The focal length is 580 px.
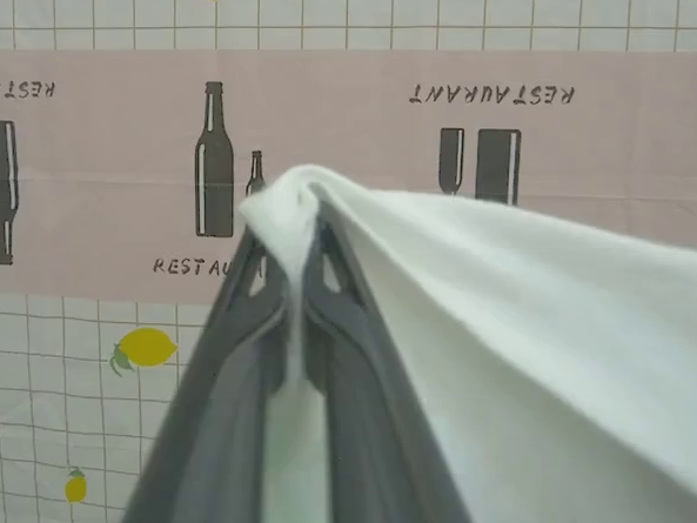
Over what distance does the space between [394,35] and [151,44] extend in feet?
0.90

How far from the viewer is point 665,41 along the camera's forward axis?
0.62 metres

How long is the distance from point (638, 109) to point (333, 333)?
663mm

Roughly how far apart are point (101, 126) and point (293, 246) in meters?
0.63

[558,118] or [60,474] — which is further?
[60,474]

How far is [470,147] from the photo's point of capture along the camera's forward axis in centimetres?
64.1

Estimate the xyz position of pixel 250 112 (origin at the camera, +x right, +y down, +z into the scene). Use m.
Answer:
(-0.110, -0.170, 0.625)

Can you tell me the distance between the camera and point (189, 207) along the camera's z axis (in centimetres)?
65.3

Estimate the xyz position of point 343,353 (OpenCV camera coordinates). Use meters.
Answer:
(-0.001, 0.011, 0.074)

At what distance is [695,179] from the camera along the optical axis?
65.3 cm

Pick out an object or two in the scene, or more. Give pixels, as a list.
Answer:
- white sleeve [558,330]

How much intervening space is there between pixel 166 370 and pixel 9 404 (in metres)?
0.22

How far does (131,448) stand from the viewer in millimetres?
731

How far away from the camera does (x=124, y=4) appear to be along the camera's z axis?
59.1 centimetres

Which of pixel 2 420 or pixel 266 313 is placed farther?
pixel 2 420

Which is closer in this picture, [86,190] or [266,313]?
[266,313]

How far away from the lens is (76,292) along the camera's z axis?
679 millimetres

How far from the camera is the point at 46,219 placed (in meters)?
0.66
